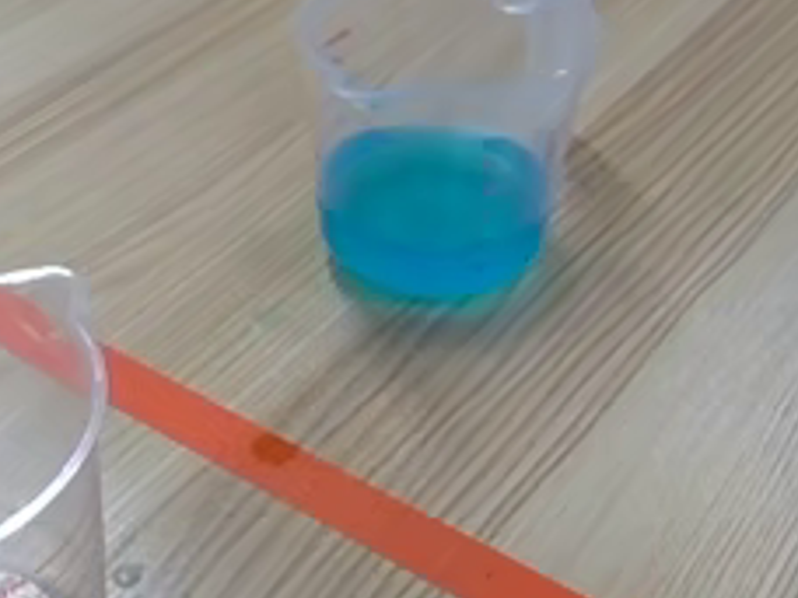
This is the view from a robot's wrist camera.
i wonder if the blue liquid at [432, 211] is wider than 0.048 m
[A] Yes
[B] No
A
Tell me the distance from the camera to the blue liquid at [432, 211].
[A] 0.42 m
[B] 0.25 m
A
